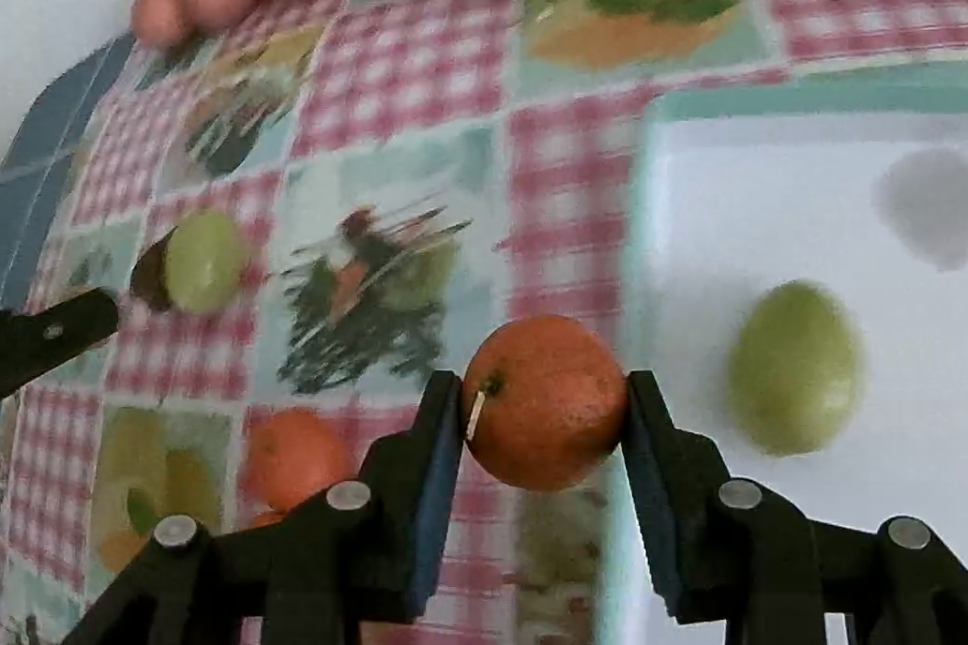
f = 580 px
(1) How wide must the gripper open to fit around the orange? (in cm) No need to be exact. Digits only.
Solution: 3
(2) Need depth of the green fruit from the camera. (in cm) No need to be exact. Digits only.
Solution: 14
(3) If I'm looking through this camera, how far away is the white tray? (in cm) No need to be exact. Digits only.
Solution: 18
